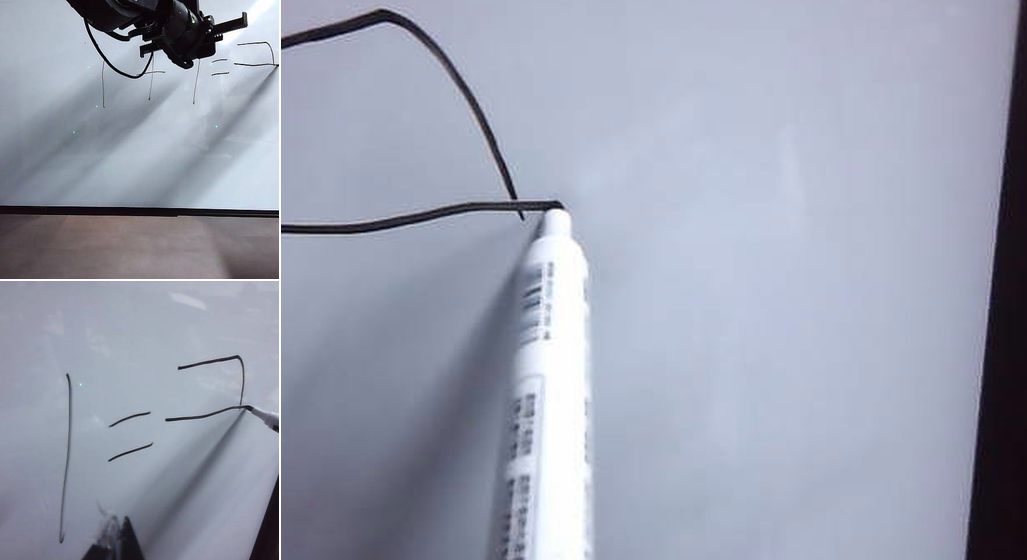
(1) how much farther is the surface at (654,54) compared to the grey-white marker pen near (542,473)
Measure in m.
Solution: approximately 0.053m
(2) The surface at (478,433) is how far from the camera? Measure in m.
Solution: approximately 0.226m
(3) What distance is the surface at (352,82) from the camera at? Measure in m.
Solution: approximately 0.174m
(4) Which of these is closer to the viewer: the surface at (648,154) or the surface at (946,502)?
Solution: the surface at (648,154)
